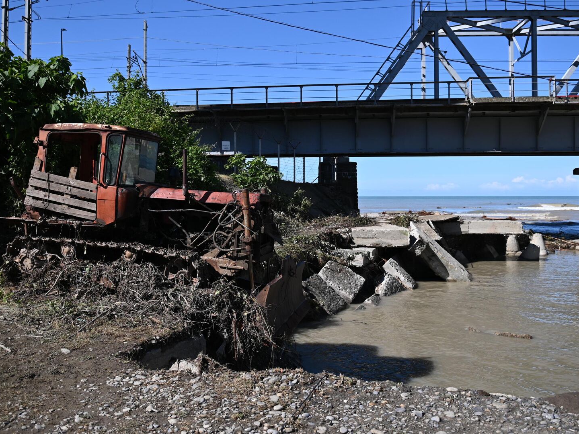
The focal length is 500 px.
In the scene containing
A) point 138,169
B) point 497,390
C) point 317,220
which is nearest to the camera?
point 497,390

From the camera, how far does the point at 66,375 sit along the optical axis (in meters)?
4.62

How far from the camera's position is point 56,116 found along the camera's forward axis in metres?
9.74

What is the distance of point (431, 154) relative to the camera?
23.6m

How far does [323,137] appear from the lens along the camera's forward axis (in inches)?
930

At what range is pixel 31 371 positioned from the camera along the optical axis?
183 inches

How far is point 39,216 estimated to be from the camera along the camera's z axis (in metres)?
7.48

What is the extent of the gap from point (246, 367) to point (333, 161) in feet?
80.0

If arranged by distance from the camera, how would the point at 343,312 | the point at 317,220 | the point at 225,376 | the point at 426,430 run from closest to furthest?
the point at 426,430, the point at 225,376, the point at 343,312, the point at 317,220

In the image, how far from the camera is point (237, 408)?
4.11 metres

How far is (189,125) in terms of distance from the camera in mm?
23868

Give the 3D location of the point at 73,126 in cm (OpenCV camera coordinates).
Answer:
(-306, -128, 721)

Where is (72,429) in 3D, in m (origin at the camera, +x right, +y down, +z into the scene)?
(-1.59, 1.57, 3.74)

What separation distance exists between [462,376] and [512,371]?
709 mm

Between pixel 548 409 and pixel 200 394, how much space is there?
305 cm

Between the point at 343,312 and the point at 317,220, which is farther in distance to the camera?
the point at 317,220

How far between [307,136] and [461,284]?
12526 millimetres

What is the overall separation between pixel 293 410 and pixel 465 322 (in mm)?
5928

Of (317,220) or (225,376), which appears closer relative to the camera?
(225,376)

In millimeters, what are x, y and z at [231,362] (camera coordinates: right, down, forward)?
(-666, 1673, 5774)

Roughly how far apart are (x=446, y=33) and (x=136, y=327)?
24.4m

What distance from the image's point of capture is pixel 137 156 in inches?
288

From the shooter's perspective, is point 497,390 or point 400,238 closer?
point 497,390
